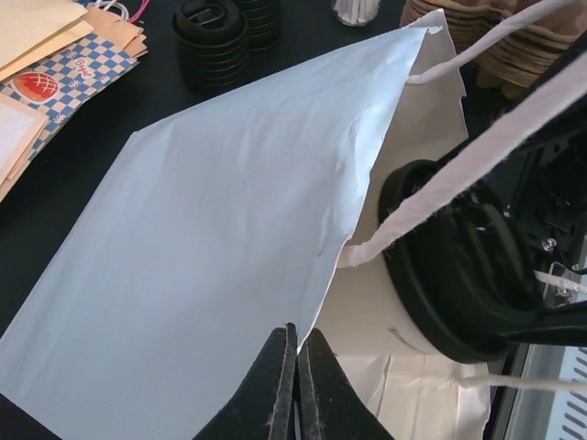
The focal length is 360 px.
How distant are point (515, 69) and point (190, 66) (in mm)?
400

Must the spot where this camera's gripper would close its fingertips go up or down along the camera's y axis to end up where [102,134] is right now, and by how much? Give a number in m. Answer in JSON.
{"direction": "up", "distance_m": 0.137}

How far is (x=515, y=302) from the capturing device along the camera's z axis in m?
0.140

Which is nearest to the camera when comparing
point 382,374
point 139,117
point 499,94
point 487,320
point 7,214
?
point 487,320

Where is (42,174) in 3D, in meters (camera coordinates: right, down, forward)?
(-0.276, -0.052, 0.390)

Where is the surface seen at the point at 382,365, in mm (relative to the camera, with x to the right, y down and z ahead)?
(70, 114, 285)

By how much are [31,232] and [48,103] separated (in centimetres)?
14.1

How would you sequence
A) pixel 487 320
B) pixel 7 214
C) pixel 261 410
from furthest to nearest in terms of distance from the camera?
pixel 7 214 → pixel 487 320 → pixel 261 410

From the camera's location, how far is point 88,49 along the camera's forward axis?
426 millimetres

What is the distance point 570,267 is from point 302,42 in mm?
445

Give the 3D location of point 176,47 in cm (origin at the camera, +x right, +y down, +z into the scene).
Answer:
(-14.0, -20.8, 42.3)

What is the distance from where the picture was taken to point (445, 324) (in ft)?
0.413

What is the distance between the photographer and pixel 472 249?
13.6 centimetres

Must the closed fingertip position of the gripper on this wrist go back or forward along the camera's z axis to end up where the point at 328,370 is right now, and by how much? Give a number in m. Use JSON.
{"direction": "back", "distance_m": 0.029}

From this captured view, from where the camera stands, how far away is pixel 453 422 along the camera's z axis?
0.886ft

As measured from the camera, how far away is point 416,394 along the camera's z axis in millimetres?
277

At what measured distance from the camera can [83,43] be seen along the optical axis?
0.429 metres

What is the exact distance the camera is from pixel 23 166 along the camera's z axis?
359 millimetres

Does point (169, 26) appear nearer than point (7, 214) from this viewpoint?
No

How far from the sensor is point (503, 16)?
0.418 meters

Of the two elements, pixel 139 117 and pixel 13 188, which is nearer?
pixel 13 188

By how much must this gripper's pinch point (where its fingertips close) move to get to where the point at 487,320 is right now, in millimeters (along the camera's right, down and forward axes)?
(67, 1, 30)

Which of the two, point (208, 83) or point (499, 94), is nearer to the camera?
point (208, 83)

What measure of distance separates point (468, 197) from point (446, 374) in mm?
187

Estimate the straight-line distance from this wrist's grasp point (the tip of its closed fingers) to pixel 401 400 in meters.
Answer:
0.224

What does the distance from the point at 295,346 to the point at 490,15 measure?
1.645 feet

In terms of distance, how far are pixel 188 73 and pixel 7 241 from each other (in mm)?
270
